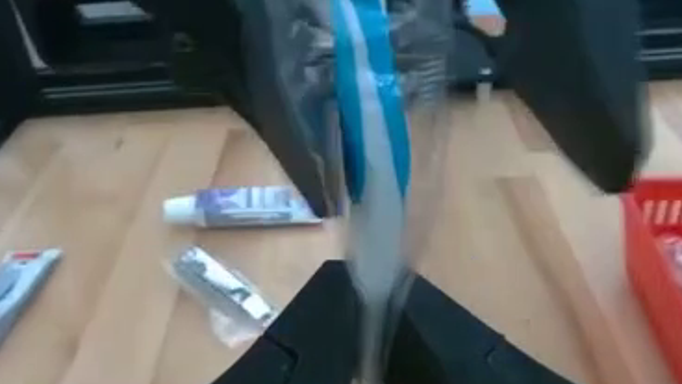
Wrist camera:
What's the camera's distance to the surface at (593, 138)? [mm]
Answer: The camera is separated from the surface at (593, 138) by 96 mm.
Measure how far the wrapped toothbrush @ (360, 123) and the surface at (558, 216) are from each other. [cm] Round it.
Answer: The vector from the wrapped toothbrush @ (360, 123) to the surface at (558, 216) has a length of 33 cm.
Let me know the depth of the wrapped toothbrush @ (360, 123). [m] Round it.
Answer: The range from the camera to the wrapped toothbrush @ (360, 123) is 0.09 m.
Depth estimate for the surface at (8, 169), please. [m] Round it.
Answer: Seen from the camera, the surface at (8, 169) lies at a depth of 0.47 m.
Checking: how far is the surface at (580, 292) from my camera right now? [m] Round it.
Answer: In camera coordinates, the surface at (580, 292) has a depth of 0.33 m.
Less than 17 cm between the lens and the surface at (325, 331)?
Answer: Yep
